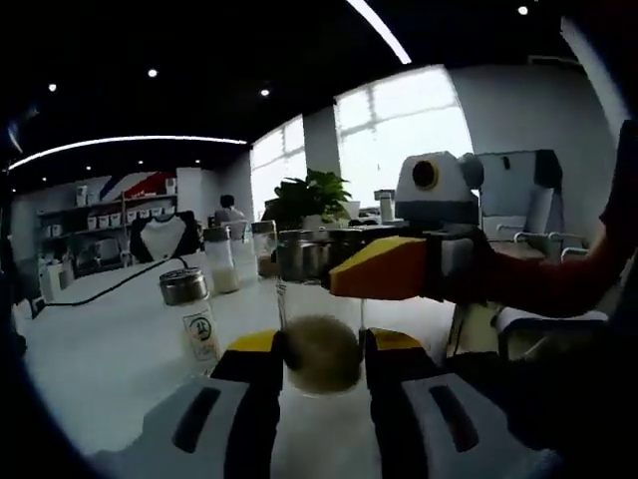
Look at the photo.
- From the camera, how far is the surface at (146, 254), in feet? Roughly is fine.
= 3
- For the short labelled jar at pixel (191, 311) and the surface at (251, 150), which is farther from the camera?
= surface at (251, 150)
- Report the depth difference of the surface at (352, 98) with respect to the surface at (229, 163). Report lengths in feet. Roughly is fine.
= -7
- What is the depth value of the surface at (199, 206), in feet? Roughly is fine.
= 14
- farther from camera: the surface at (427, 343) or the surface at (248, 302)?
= surface at (248, 302)
